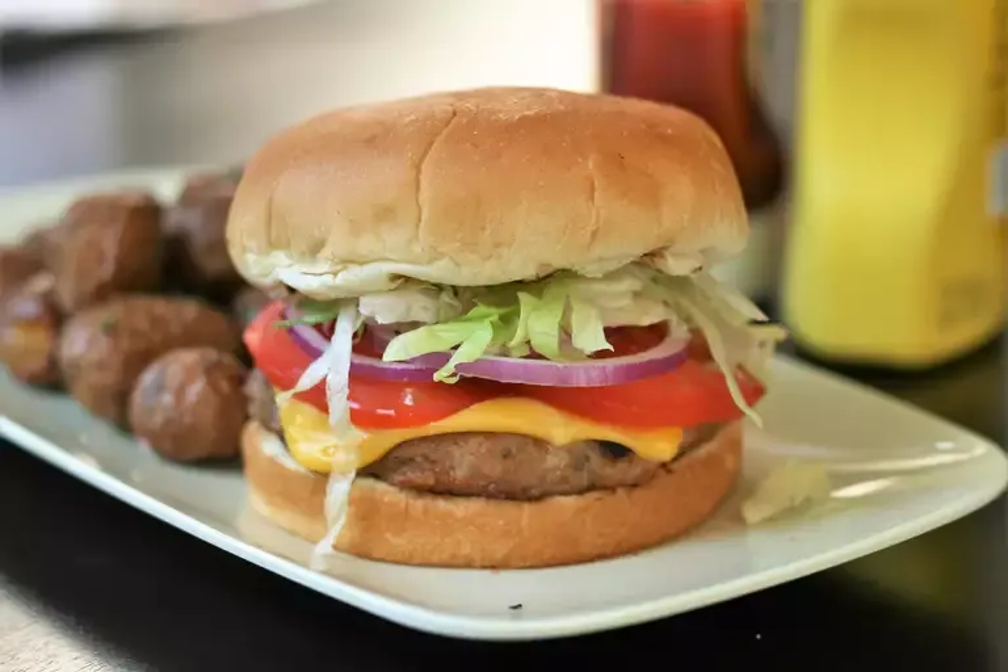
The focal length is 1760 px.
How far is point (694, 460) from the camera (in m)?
0.39
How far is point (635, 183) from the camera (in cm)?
36.5
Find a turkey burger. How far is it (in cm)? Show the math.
Location: (495, 328)
Edges: (247, 336), (775, 328)
Span in pixels = sqrt((775 - 247)**2 + (336 - 328)**2) = 528 px
True span ~ 11.2 cm
Distance = focal length * true span / span in pixels = 1760 * 11.2 / 528 = 37.3 cm
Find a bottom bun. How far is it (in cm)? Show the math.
Location: (490, 517)
Edges: (257, 509), (714, 509)
Span in pixels = 714 - 257 = 457 px
True span ~ 9.7 cm
Distance = focal length * true span / span in pixels = 1760 * 9.7 / 457 = 37.4 cm
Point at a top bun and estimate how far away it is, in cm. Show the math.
Location: (483, 194)
Edges: (231, 206), (735, 179)
Span in pixels = sqrt((735 - 231)**2 + (206 - 179)**2) = 505 px
True span ~ 10.5 cm
Distance = focal length * true span / span in pixels = 1760 * 10.5 / 505 = 36.6 cm
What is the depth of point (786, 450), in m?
0.44
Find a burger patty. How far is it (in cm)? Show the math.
Location: (495, 462)
Edges: (251, 415), (712, 435)
Span in pixels = sqrt((712 - 251)**2 + (435 - 415)**2) = 461 px
True span ~ 9.7 cm
Distance = focal length * true span / span in pixels = 1760 * 9.7 / 461 = 37.0 cm
